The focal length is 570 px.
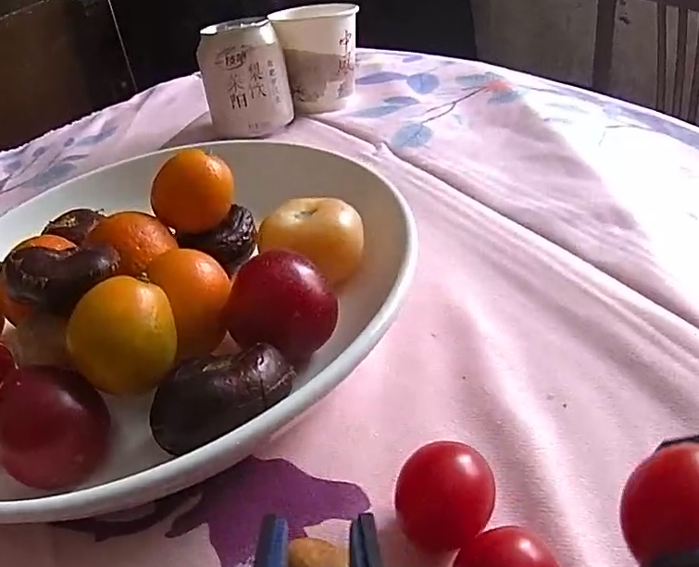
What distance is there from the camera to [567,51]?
4.570 feet

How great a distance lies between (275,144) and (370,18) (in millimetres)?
1130

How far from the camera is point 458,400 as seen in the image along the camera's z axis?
0.193 m

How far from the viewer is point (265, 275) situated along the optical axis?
0.188 m

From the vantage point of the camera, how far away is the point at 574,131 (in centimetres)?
36.3

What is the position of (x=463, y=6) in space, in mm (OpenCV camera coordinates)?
(317, -784, 1435)

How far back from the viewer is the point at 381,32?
131.7 centimetres

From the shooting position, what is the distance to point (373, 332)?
0.555 feet

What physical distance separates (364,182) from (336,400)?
4.50 inches

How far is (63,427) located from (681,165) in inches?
14.82

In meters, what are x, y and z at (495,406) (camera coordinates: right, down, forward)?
(0.051, 0.041, 0.190)

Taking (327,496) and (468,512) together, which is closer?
(468,512)

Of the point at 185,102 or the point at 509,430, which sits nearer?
the point at 509,430

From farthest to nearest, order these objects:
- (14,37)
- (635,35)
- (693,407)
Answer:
(635,35) > (14,37) > (693,407)

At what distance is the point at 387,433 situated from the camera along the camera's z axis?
184 mm

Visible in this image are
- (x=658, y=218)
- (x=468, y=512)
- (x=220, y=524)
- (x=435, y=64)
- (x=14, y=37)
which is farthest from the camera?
(x=14, y=37)

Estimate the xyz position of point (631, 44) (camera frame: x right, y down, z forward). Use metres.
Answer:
(0.633, -0.568, 1.103)

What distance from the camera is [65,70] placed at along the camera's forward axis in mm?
969

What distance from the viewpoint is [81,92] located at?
1.003 metres

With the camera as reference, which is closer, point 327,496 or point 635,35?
point 327,496

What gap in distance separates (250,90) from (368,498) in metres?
0.329

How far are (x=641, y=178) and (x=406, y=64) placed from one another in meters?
0.279

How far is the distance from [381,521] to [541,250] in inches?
6.21
